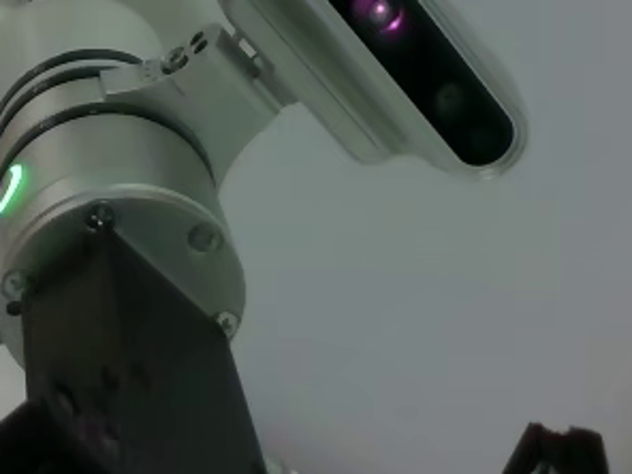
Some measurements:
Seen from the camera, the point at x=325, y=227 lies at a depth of 30.2 in.
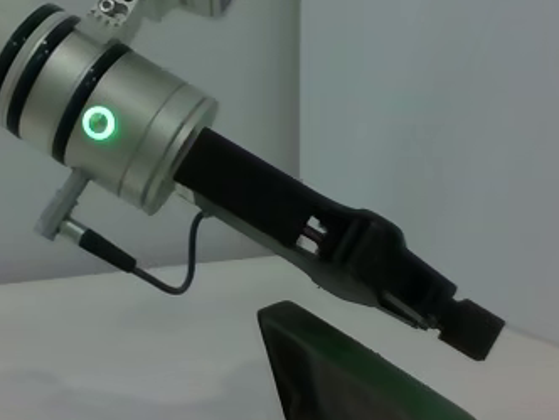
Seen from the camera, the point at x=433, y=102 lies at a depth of 31.0 in.
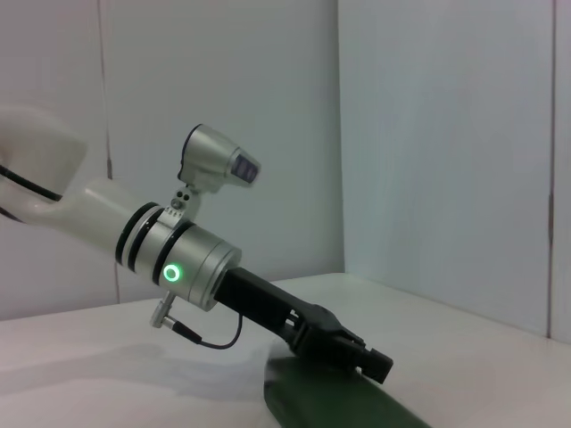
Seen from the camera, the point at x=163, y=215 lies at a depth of 17.2 in.
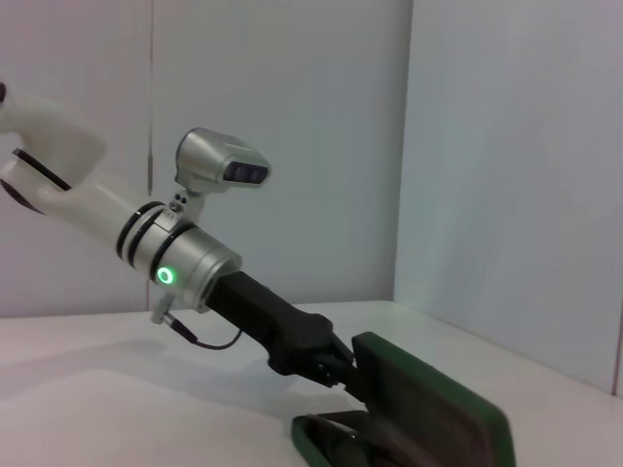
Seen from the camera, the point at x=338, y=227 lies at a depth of 35.4 in.
